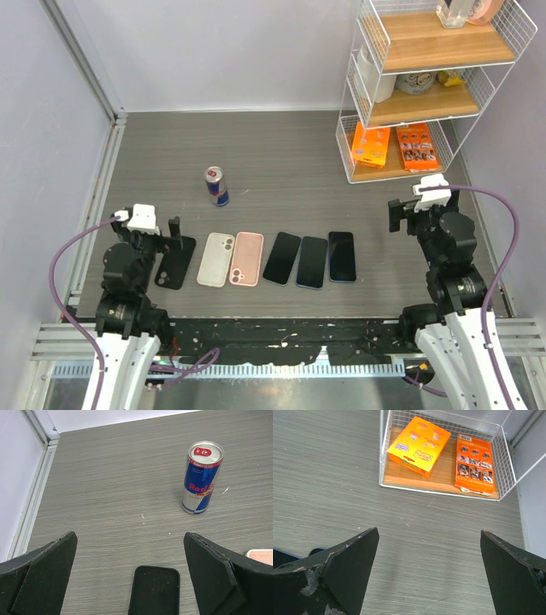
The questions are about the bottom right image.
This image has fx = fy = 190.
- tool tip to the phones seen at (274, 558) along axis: 4.9cm
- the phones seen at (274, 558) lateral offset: Left by 25.4cm
